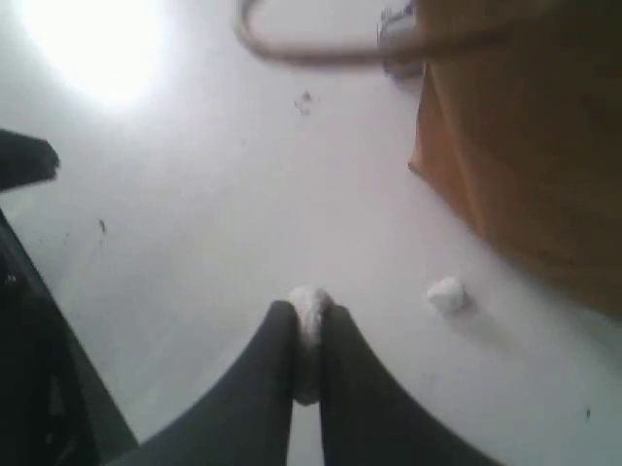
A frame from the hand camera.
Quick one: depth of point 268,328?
About 10.0 cm
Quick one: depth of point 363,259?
About 37.4 cm
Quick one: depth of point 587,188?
About 21.7 cm
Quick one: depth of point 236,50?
About 56.3 cm
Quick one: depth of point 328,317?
About 10.7 cm
